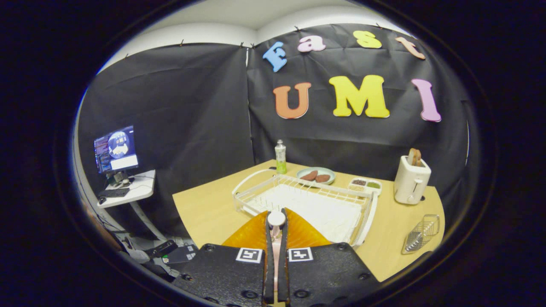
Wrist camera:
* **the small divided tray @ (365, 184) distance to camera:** 548mm
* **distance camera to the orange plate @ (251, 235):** 87mm
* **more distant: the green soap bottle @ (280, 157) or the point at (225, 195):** The green soap bottle @ (280, 157)
